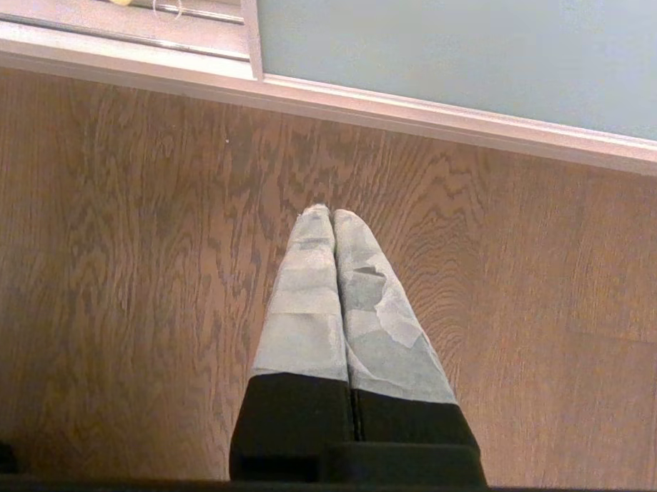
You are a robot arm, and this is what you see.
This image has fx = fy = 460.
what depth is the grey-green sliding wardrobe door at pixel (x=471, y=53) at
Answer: 15.3 inches
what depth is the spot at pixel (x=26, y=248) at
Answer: 20.7 inches
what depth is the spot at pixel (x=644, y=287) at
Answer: 24.3 inches
